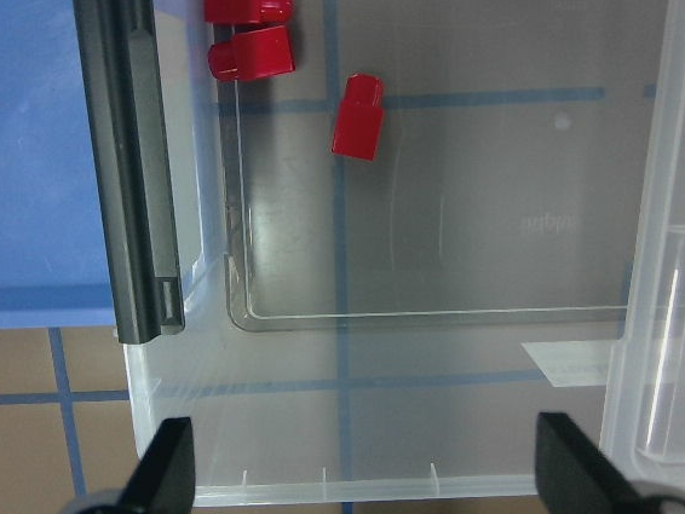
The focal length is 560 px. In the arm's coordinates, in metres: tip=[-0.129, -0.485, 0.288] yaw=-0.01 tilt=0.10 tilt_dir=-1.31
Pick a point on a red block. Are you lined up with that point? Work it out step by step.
Red block: pixel (358, 121)
Going straight down, the gripper lands at: (326, 222)
Error right in the image ≈ 0.022 m
Error up in the image ≈ 0.079 m
Image right, in the arm's axes = (cos(yaw), sin(yaw)) = (cos(-0.01), sin(-0.01)) = (1.000, -0.010)
Image up, in the arm's axes = (-sin(yaw), cos(yaw)) = (0.010, 1.000)
Move = error right × image right + error up × image up = 0.022 × (1.000, -0.010) + 0.079 × (0.010, 1.000) = (0.023, 0.079) m
Target = tip + move = (-0.129, -0.485) + (0.023, 0.079) = (-0.106, -0.406) m
Distance to move = √(0.023² + 0.079²) = 0.082 m
Lined up (within 0.02 m)? 0.082 ≥ 0.02, so no
